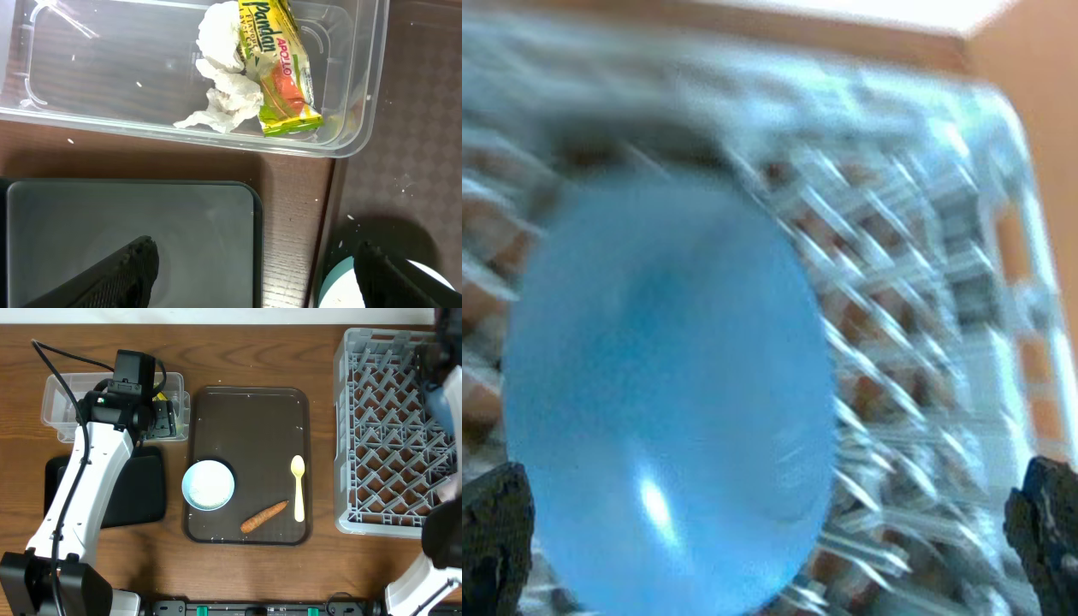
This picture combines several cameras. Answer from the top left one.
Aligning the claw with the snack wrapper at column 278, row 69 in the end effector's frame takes 21 millimeters to the right and 32 millimeters up.
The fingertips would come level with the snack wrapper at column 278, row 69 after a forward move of 183 millimeters.
